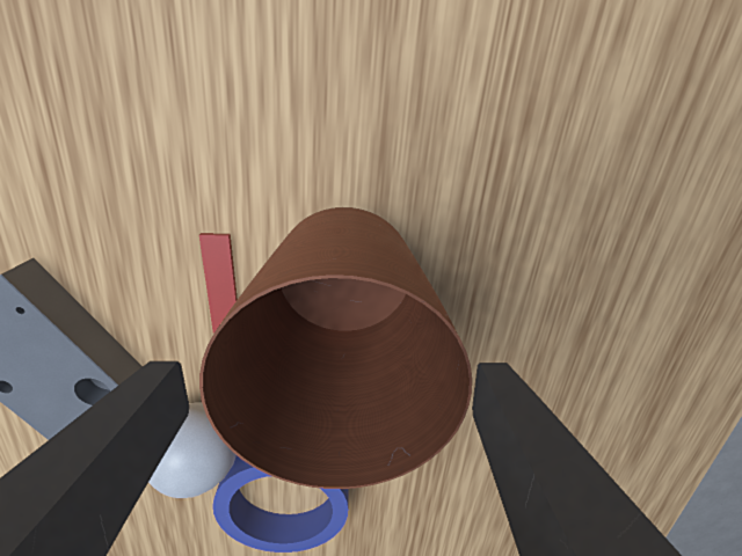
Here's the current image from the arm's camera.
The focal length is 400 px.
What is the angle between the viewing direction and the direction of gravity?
Approximately 25°
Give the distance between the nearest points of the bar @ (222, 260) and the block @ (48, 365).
Approximately 0.059 m
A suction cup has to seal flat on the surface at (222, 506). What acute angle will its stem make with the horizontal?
Approximately 90°
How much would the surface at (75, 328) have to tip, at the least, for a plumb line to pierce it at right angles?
Approximately 90°
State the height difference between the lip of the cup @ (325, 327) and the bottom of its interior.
Approximately 0.105 m
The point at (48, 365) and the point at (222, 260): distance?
Approximately 0.120 m
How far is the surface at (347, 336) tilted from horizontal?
Approximately 84°
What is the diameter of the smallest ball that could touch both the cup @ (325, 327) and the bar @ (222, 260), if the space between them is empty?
Approximately 0.025 m
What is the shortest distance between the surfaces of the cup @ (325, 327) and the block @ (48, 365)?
Approximately 0.108 m
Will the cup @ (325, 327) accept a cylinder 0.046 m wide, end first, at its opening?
Yep
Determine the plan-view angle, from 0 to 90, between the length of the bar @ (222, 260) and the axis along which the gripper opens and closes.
Approximately 88°
